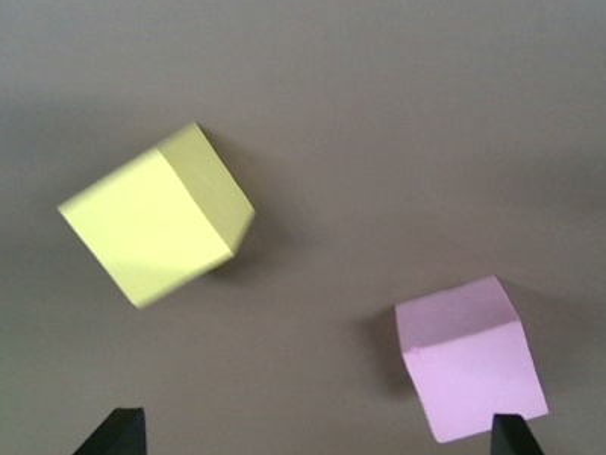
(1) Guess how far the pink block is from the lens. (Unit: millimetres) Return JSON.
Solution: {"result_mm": 304}
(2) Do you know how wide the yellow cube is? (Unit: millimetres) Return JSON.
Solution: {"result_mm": 81}
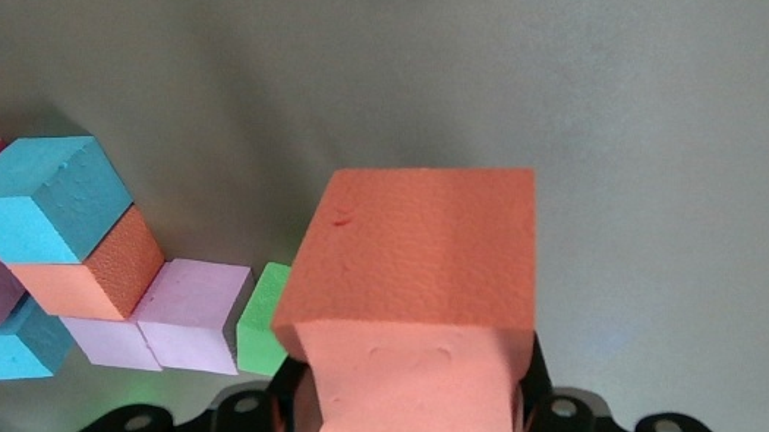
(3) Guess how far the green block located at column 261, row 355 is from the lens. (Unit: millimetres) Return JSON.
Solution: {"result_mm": 408}
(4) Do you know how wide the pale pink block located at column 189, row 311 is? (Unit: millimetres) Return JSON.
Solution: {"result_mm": 74}
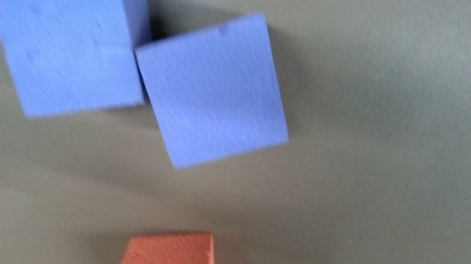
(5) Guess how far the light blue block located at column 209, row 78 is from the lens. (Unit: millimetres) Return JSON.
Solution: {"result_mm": 168}
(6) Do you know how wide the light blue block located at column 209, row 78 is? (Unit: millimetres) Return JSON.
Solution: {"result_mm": 58}
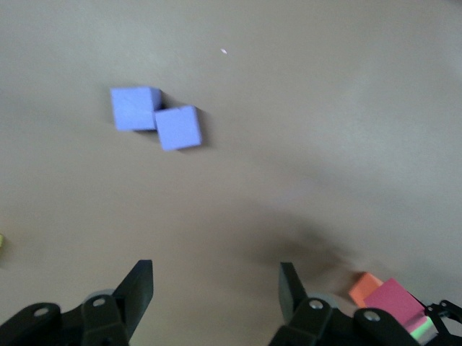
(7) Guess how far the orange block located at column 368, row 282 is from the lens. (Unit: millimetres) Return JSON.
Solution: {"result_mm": 551}
